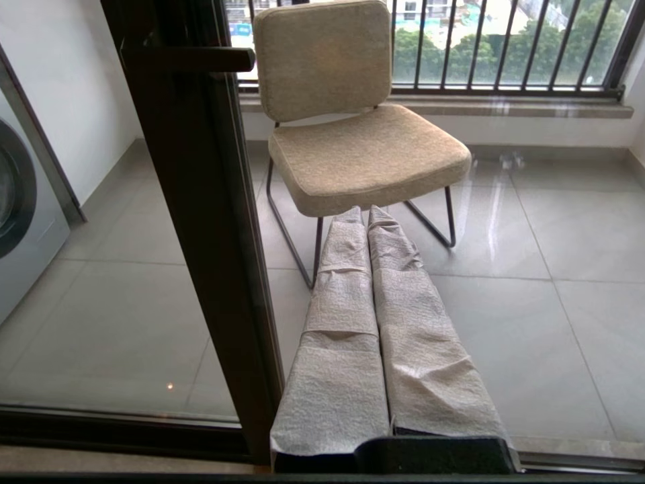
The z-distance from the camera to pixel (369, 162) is 1.42 m.
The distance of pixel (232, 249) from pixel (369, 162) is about 0.93 m.
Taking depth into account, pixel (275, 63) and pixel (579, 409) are 1.41 m apart.
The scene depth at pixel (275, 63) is 1.52 m.
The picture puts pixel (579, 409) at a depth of 1.16 m.
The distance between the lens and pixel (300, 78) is 1.57 m.
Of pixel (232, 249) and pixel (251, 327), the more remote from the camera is pixel (251, 327).
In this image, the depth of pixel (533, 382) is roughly 1.23 m.
